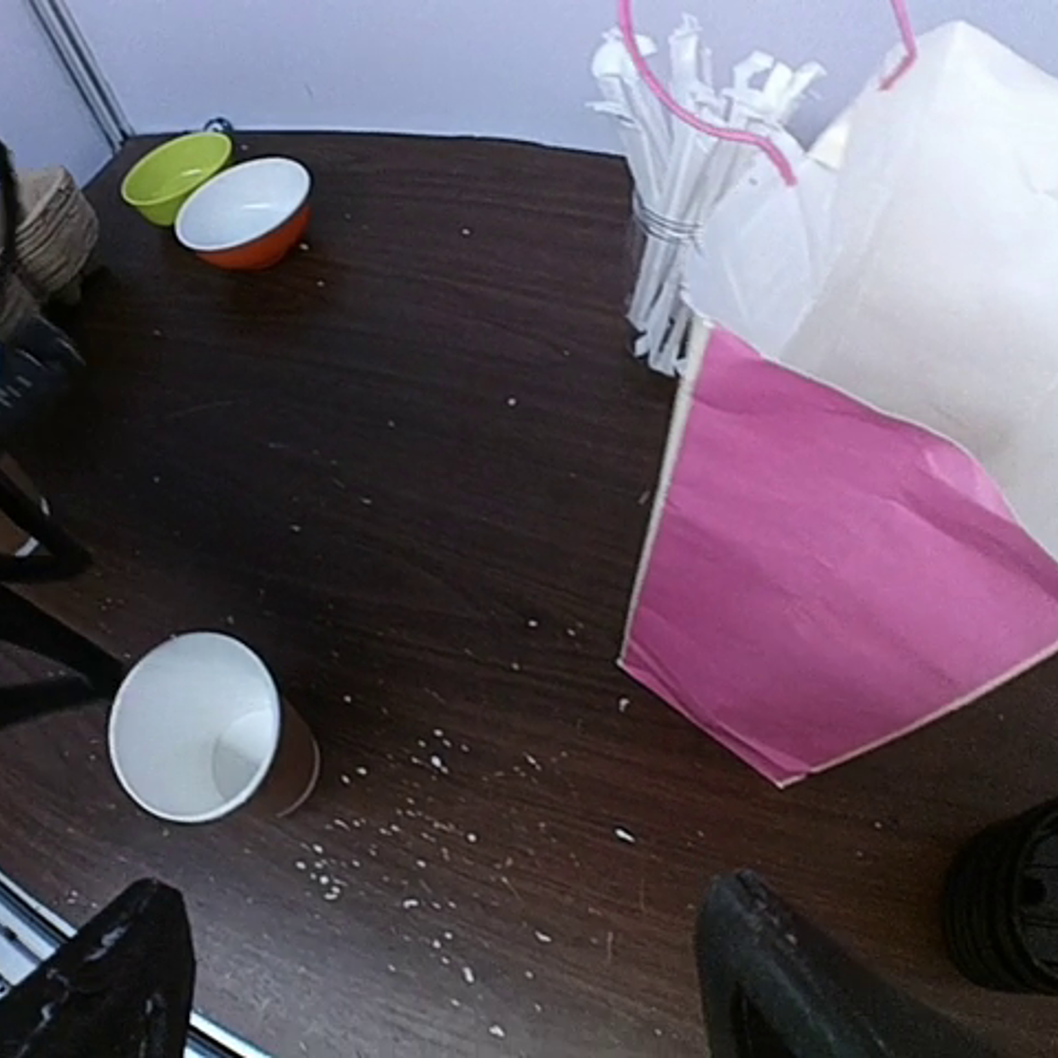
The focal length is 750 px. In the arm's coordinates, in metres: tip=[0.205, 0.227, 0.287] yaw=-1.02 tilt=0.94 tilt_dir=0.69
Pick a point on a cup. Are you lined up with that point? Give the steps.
Cup: pixel (208, 743)
Spot straight below the gripper: (548, 913)
Offset right in the picture ≈ -0.175 m
Offset up in the picture ≈ 0.090 m
Picture right, in the arm's axes = (cos(yaw), sin(yaw)) = (cos(-1.02), sin(-1.02)) = (0.523, -0.852)
Picture up, in the arm's axes = (-sin(yaw), cos(yaw)) = (0.852, 0.523)
Move = offset right × picture right + offset up × picture up = -0.175 × (0.523, -0.852) + 0.090 × (0.852, 0.523) = (-0.015, 0.196) m
Goal = tip + move = (0.205, 0.227) + (-0.015, 0.196) = (0.190, 0.423) m
Distance to move = √((-0.015)² + 0.196²) = 0.197 m
Lined up (within 0.02 m)? 0.197 ≥ 0.02, so no
